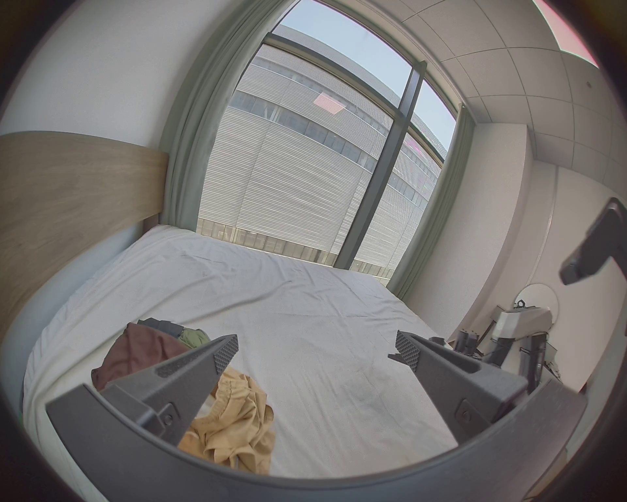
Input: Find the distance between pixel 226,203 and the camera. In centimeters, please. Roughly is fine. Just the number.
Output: 115
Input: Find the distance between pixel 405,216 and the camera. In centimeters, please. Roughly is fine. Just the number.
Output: 169
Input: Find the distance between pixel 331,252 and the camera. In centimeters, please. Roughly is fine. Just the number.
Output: 163
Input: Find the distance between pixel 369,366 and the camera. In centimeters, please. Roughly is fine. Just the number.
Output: 56
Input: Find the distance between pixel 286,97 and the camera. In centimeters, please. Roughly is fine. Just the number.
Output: 100
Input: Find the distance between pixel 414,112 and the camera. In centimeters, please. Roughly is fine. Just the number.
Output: 131
